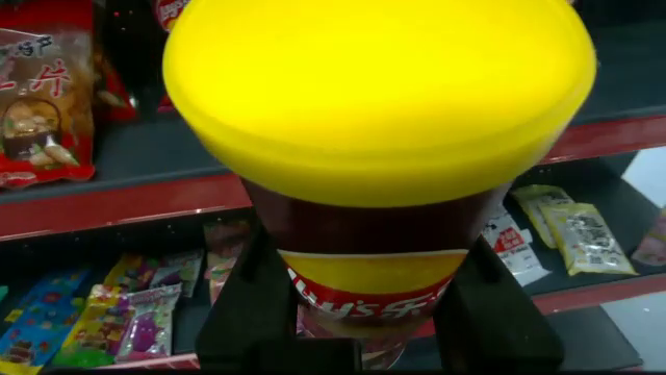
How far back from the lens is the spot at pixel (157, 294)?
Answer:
27.7 inches
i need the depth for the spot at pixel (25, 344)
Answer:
27.5 inches
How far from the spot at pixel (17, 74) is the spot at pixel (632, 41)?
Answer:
36.0 inches
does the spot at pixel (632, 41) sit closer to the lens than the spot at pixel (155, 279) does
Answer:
yes
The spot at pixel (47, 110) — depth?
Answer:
15.3 inches
